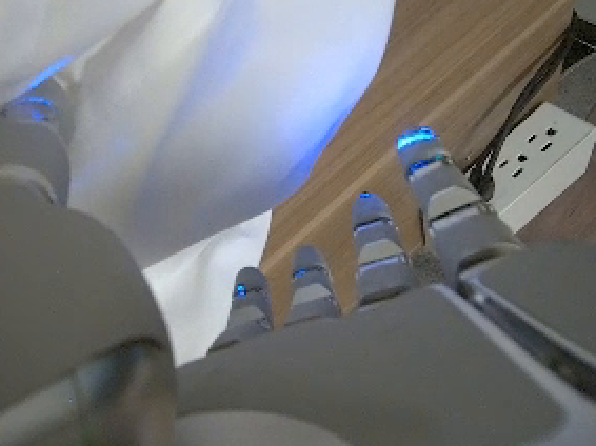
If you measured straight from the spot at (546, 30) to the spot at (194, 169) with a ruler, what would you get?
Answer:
33.5 centimetres
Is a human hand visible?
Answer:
No, only a robotic hand
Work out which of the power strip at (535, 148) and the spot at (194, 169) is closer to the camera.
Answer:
the spot at (194, 169)
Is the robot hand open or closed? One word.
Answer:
Open
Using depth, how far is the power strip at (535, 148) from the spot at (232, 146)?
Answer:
35.0 centimetres
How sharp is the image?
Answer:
Slightly soft and grainy
